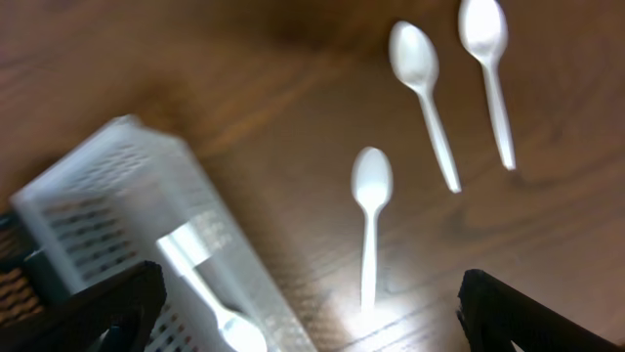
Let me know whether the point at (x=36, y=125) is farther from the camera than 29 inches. no
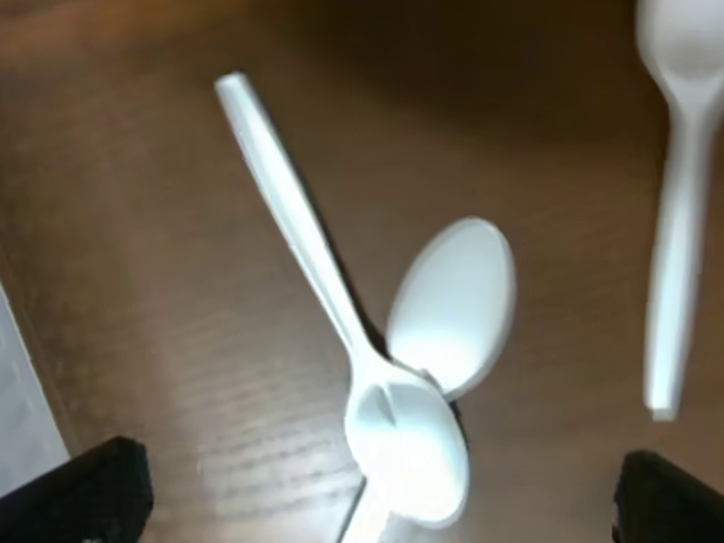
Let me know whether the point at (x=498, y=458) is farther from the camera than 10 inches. no
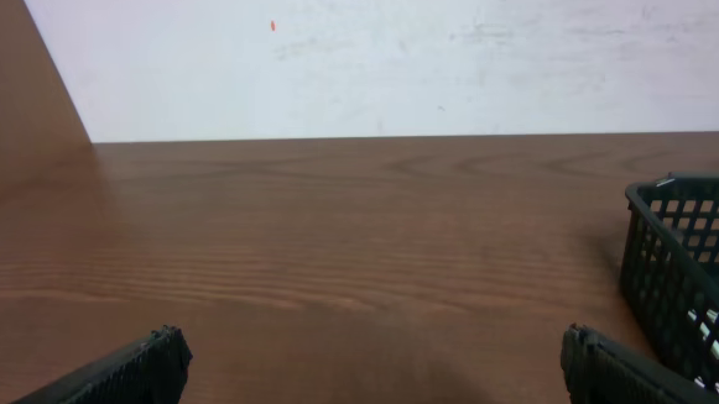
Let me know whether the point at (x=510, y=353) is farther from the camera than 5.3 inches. yes
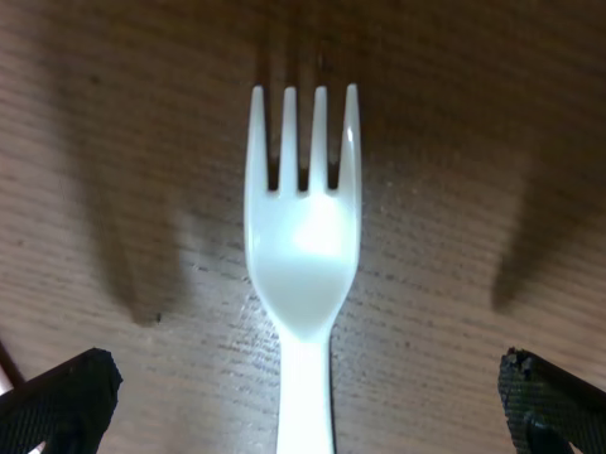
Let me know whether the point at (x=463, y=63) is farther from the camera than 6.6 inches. no
